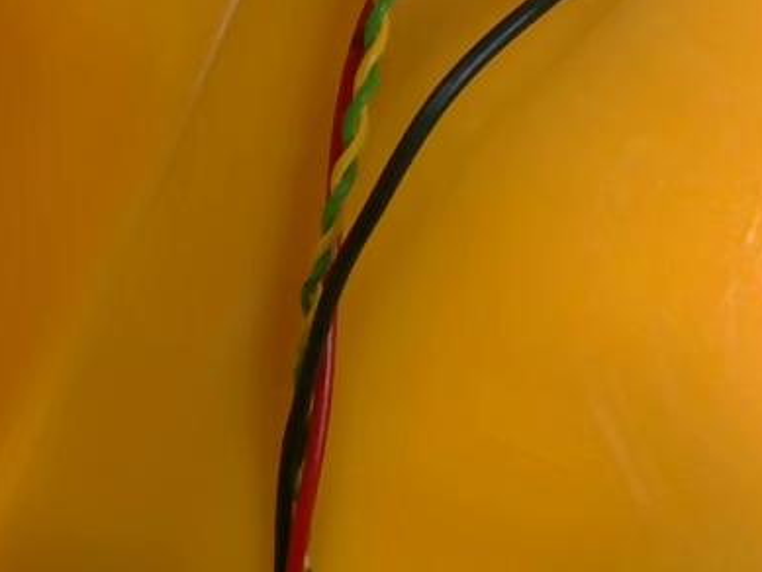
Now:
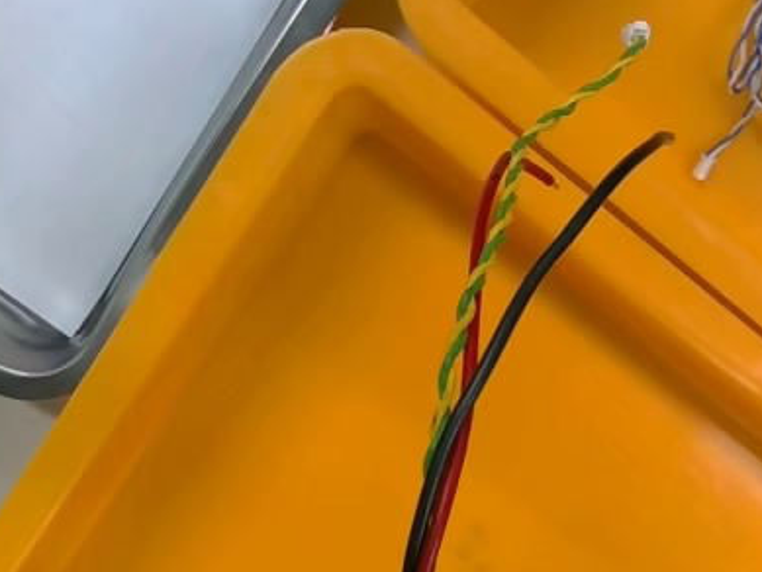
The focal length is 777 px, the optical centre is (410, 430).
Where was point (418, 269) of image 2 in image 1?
out of view
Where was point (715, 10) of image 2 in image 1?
out of view
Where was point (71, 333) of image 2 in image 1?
out of view
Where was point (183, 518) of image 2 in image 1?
out of view
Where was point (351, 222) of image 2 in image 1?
out of view
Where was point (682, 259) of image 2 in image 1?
out of view
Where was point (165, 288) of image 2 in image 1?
out of view
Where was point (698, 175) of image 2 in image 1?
out of view
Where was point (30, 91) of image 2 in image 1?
out of view
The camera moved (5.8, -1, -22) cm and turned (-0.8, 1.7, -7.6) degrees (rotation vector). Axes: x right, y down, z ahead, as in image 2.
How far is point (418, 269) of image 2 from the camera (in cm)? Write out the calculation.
In image 1: out of view, so can't triangulate
Estimated depth ≈ 28.9 cm
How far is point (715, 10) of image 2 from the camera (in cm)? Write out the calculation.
In image 1: out of view, so can't triangulate
Estimated depth ≈ 26.3 cm
